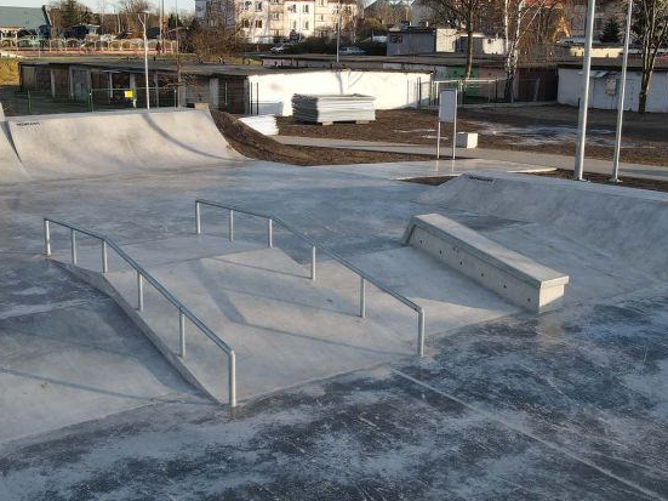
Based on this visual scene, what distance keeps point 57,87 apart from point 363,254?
133ft

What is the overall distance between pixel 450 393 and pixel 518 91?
42.2m

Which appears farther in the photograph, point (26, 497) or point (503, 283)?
point (503, 283)

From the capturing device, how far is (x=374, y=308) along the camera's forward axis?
10392 millimetres

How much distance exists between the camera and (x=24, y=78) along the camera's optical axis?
5225cm

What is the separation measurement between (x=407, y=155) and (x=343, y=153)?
6.71 ft

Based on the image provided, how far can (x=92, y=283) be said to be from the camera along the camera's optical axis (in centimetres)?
1078

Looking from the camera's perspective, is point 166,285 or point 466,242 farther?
point 466,242

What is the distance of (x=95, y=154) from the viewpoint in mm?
22007

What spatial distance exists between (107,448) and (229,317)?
111 inches

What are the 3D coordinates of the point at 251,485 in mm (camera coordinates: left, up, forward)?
(643, -1839, 6356)

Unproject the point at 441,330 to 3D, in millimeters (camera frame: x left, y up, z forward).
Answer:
(-1343, -995, 10030)

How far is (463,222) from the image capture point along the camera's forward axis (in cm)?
1433

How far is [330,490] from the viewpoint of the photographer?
6.28 m

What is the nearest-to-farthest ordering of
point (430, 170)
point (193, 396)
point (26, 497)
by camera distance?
point (26, 497) → point (193, 396) → point (430, 170)

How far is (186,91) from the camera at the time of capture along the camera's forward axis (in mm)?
40484

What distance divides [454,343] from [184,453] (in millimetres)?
3856

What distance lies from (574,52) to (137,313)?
62.5 m

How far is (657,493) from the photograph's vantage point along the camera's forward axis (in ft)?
20.4

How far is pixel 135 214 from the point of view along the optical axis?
632 inches

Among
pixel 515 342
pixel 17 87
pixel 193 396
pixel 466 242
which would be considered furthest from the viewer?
pixel 17 87

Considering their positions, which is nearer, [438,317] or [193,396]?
[193,396]

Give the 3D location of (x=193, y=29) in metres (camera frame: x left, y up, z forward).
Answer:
(12.11, 19.04, 70.95)
